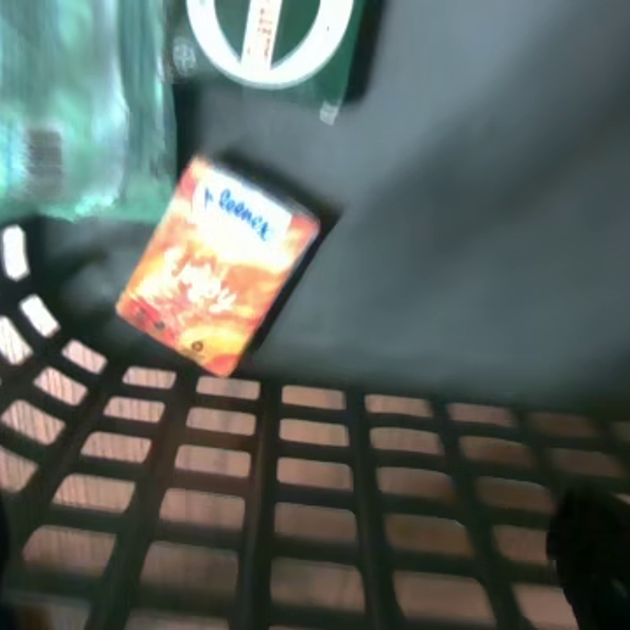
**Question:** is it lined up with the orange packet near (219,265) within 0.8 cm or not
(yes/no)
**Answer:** No.

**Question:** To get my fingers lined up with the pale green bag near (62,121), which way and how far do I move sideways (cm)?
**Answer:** The lateral move that lines the hand up with the pale green bag near (62,121) is 6.9 cm left.

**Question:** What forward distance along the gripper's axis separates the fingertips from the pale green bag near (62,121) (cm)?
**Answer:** Counting only the direction the gripper points, the pale green bag near (62,121) is ahead of the jaw tips by 12.4 cm.

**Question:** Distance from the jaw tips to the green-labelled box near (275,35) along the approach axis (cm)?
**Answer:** The remaining forward travel before the fingers are even with the green-labelled box near (275,35) is 14.3 cm.

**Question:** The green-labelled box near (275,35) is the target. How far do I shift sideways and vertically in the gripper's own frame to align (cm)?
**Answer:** To line the gripper up with the green-labelled box near (275,35) in its own frame, it should move 0.1 cm right and 7.3 cm up.

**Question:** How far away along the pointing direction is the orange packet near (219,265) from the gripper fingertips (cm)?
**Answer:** In the pointing direction, the distance still to close between the jaws and the orange packet near (219,265) is 13.2 cm.

